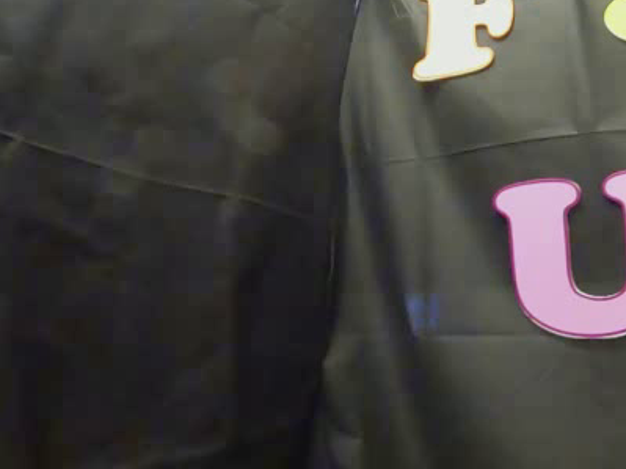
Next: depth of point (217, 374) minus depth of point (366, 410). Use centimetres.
approx. -21.6 cm
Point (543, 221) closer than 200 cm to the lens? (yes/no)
yes
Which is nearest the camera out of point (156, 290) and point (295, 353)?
point (156, 290)
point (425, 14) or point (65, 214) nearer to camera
point (65, 214)
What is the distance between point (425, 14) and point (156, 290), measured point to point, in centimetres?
approx. 85.3 cm
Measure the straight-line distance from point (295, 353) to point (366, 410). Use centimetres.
approx. 20.0 cm
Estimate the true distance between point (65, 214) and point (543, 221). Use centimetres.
approx. 70.6 cm
